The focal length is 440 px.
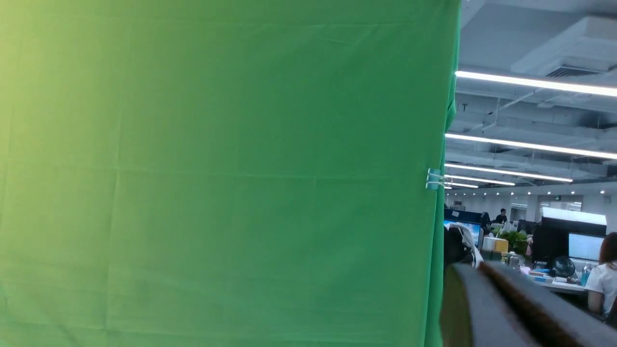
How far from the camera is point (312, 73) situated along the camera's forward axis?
25.73 inches

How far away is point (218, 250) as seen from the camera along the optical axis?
67.2 centimetres

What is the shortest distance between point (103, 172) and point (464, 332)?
27.19 inches

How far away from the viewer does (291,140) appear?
660 mm

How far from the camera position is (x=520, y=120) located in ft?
19.588

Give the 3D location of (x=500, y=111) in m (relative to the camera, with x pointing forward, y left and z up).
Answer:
(5.970, -2.480, 0.958)

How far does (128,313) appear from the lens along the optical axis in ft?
2.229

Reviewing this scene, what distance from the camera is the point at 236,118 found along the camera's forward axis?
0.662 m

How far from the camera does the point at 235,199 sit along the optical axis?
0.668 m

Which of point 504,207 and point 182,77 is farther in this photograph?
point 504,207

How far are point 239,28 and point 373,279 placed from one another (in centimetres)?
42.9

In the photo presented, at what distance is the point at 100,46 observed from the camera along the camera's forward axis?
2.182 ft

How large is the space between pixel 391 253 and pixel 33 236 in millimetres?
552

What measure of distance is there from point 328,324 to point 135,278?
1.006 feet

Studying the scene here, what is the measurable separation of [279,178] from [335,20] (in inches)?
9.81

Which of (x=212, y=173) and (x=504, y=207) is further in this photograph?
(x=504, y=207)

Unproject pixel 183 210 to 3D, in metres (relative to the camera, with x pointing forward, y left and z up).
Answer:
(0.671, 0.205, -0.045)

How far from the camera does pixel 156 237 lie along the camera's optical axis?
0.675 metres

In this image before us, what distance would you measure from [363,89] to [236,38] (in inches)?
8.03

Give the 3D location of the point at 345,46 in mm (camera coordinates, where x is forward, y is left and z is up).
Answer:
(650, -42, 201)
